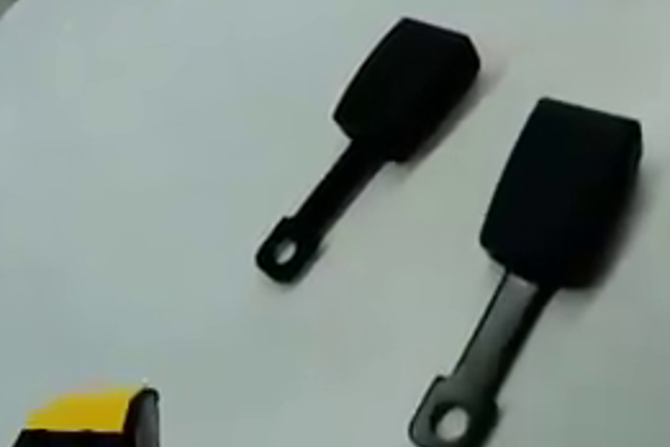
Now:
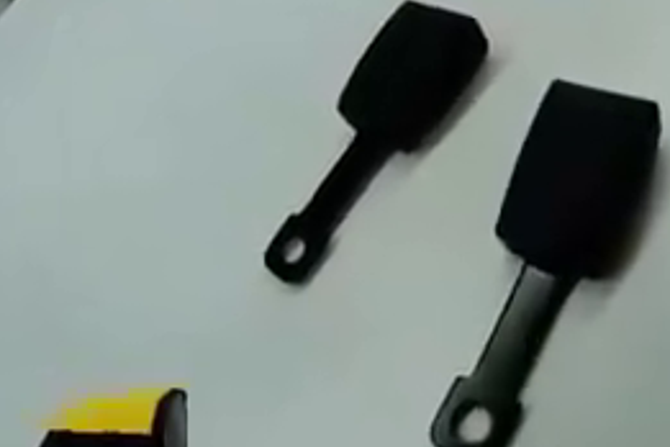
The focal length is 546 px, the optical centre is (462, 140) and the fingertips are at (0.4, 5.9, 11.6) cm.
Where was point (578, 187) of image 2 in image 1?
[560, 198]
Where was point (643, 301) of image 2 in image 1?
[620, 310]
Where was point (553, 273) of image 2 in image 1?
[533, 282]
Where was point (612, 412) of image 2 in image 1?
[585, 416]
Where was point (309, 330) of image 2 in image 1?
[296, 329]
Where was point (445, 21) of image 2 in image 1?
[440, 38]
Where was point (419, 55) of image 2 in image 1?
[414, 70]
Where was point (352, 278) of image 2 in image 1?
[341, 281]
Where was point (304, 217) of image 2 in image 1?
[296, 220]
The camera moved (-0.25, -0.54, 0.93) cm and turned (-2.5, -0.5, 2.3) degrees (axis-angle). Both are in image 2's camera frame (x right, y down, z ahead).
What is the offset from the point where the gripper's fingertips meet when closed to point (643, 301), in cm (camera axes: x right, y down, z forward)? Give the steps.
Match in image 1: (620, 310)
Lens distortion: noticeable, but triangulation still works here
Corrected for the turn = (620, 310) rotated by (2.5, 0.5, -2.3) degrees = (629, 278)
Disparity in y = 278 - 301 = -23 px
Pixels from centre = 278 - 140 = 138 px
Depth = (focal length * move down - pixels from centre * move ahead) / disparity = (546 * (-0.54) - 138 * 0.93) / (-23) = (-294.84 - 128.34) / (-23) = -423.18 / (-23) = 18.4 cm
Right of the camera ~ 6.5 cm
Down from the camera ~ 5.9 cm
Offset = (right, down, depth) - fingertips = (6.5, 5.9, 18.4) - (0.4, 5.9, 11.6) = (6.1, 0.0, 6.8) cm
Between the fingers? no
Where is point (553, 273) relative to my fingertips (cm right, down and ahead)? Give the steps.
Match in image 1: (533, 282)
Lens distortion: small
Corrected for the turn = (533, 282) rotated by (2.5, 0.5, -2.3) degrees = (542, 254)
Disparity in y = 254 - 273 = -19 px
Pixels from centre = 254 - 140 = 114 px
Depth = (focal length * move down - pixels from centre * move ahead) / disparity = (546 * (-0.54) - 114 * 0.93) / (-19) = (-294.84 - 106.02) / (-19) = -400.86 / (-19) = 21.1 cm
Right of the camera ~ 3.6 cm
Down from the camera ~ 5.3 cm
Offset = (right, down, depth) - fingertips = (3.6, 5.3, 21.1) - (0.4, 5.9, 11.6) = (3.2, -0.6, 9.5) cm
Between the fingers? no
